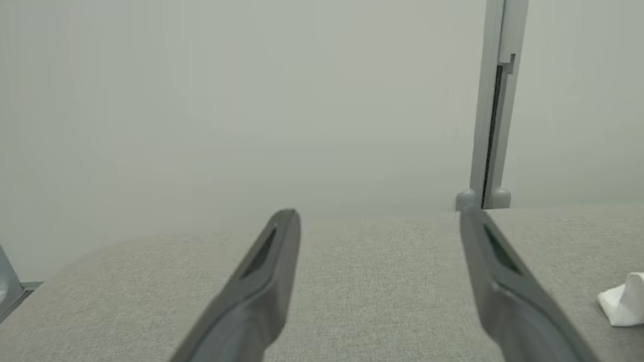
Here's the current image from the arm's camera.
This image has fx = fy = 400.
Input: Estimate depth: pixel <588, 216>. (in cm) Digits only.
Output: 43.0
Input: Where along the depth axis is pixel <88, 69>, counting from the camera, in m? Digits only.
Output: 0.742
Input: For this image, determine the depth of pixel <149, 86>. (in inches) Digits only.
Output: 29.5
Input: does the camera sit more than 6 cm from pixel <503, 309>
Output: yep
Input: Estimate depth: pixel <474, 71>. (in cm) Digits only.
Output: 69.3
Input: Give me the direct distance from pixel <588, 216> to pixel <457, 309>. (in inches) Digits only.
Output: 9.7
